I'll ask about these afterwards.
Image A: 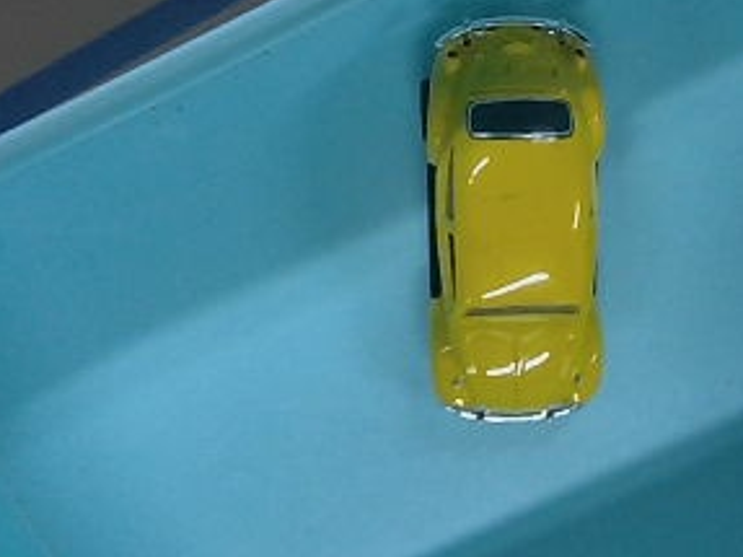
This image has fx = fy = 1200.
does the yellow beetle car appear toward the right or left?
right

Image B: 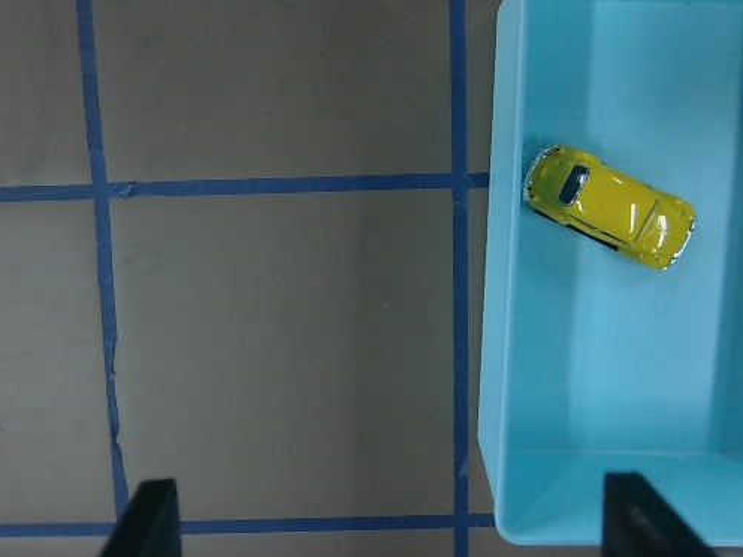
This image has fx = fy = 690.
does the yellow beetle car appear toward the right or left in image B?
right

